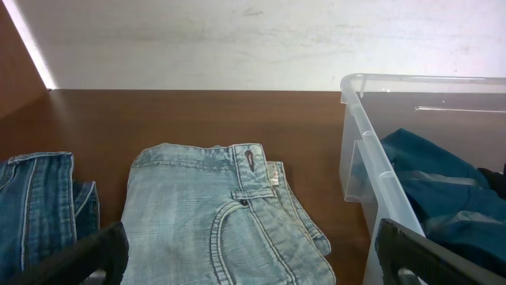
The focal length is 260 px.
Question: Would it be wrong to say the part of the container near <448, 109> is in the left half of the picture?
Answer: yes

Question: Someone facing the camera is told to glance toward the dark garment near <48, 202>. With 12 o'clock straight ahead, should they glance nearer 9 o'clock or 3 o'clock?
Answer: 3 o'clock

